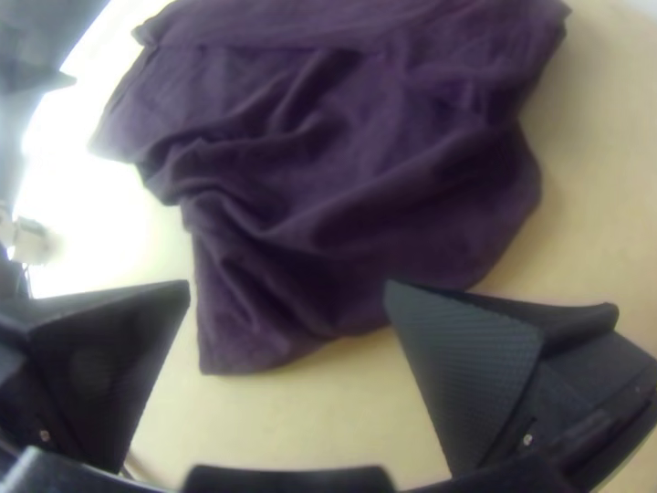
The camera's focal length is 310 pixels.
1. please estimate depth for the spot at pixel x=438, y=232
Approximately 0.168 metres
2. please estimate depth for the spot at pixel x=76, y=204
Approximately 0.337 metres
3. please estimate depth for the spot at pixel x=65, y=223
Approximately 0.340 metres
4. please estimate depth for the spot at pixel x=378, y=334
Approximately 0.196 metres
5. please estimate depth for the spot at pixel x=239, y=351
Approximately 0.198 metres
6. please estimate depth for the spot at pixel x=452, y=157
Approximately 0.161 metres
